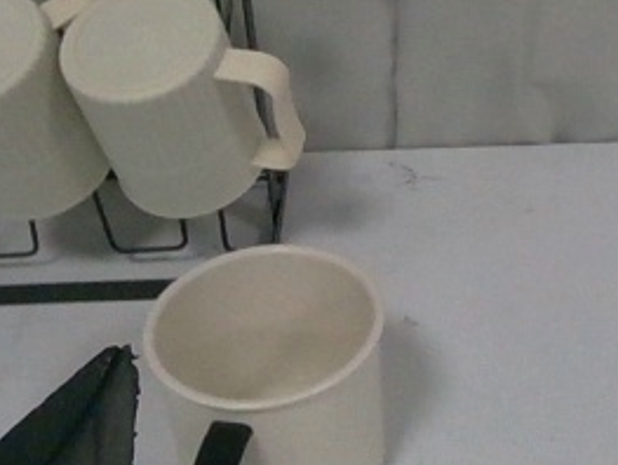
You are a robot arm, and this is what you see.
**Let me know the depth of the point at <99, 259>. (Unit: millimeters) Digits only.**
547

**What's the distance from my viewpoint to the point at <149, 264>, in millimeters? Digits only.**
542

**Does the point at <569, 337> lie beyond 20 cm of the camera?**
Yes.

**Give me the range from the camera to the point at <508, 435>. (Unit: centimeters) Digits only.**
42.4

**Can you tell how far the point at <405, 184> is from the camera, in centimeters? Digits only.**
59.6

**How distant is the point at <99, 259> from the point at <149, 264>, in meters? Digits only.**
0.029

